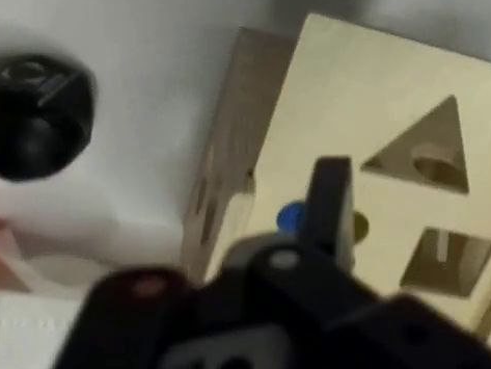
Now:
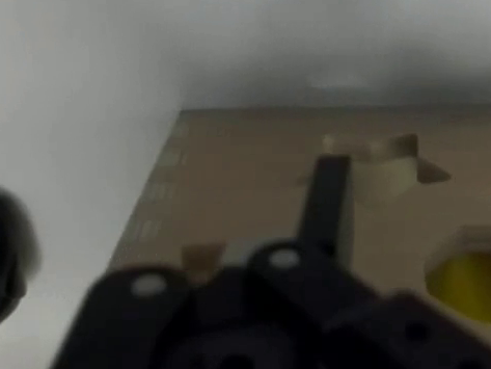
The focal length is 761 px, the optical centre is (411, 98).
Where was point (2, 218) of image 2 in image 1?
[84, 87]
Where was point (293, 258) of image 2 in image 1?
on the gripper
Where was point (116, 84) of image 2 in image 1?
[190, 15]
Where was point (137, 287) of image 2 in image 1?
on the gripper
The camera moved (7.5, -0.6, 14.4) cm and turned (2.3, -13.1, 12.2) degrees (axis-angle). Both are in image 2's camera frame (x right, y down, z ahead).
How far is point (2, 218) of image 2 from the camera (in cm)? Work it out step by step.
Match in image 1: (84, 87)
Lens distortion: small
With the camera's turn undone = (84, 87) rotated by (-2.3, 13.1, -12.2) degrees = (281, 164)
Shift in x = 281 - 2 = 279 px
Pixels from centre = 281 - 411 = -130 px
Depth = (focal length · move right - pixels from centre · move ahead) / shift = (761 · 7.5 - (-130) · 14.4) / 279 = (5707.5 - (-1872)) / 279 = 7579.5 / 279 = 27.2 cm
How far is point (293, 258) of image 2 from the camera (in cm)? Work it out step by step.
Match in image 1: it moves with the camera, so can't triangulate
Depth by eye ≈ 11.6 cm
